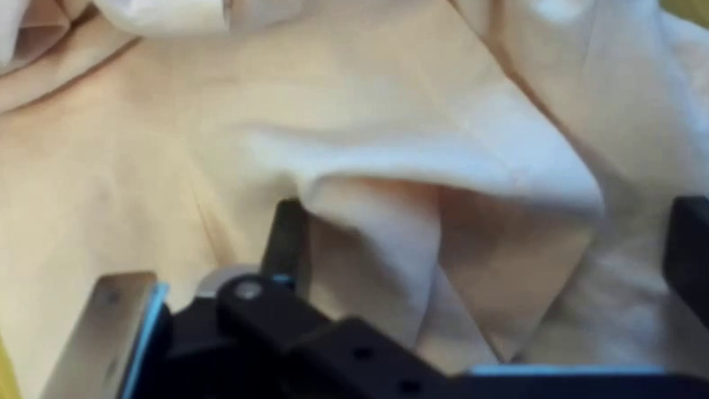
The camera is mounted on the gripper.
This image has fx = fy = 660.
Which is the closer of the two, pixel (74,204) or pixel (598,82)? It looks like pixel (598,82) is nearer.
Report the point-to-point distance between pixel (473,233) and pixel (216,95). The distance is about 3.0 inches.
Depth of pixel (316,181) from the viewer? The camera is 6.1 inches from pixel (316,181).
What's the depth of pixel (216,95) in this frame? 6.9 inches or so.
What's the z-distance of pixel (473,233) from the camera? Its depth is about 6.7 inches.
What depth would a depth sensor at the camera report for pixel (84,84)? The depth is 7.4 inches.
